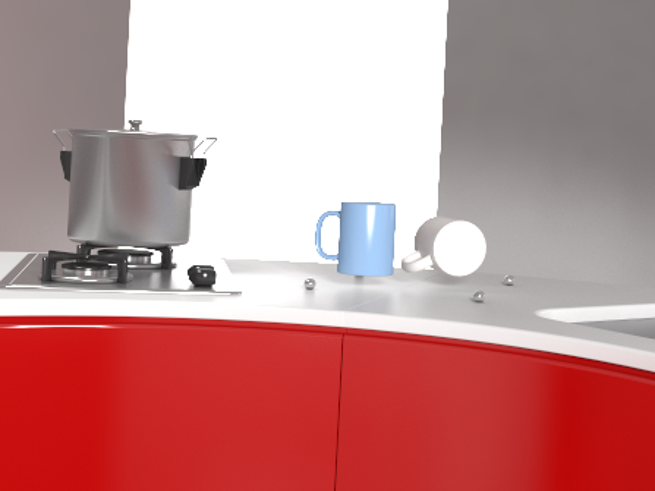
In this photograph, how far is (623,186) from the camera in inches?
200

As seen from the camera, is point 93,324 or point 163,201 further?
point 163,201

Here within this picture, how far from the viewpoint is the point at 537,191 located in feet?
17.0

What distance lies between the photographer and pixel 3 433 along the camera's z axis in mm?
1581

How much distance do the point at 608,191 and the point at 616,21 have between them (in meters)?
0.68

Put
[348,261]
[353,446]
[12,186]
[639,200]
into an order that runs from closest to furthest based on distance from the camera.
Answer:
1. [353,446]
2. [348,261]
3. [639,200]
4. [12,186]

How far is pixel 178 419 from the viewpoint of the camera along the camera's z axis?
1.62 metres

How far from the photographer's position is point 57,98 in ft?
19.0

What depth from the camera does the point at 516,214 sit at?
17.1 ft

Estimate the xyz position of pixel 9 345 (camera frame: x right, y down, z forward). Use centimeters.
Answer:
(-37, 11, 157)

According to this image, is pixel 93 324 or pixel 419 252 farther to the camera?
pixel 419 252

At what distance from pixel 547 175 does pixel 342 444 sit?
12.2 ft

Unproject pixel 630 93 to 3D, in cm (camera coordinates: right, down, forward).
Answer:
(120, -60, 505)

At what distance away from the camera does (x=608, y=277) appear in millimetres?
5123

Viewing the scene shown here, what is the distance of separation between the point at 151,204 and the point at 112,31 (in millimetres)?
3953

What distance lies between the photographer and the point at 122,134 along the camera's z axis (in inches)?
74.2

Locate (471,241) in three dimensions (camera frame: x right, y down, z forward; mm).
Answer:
(205, -6, 1848)

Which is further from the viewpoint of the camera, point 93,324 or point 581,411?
point 93,324

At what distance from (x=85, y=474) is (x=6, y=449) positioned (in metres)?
0.10

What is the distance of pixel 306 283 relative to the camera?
1.79 m

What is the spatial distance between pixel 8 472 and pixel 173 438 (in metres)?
0.19

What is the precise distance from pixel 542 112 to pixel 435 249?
3.44 metres

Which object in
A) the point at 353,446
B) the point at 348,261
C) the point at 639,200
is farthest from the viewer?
the point at 639,200
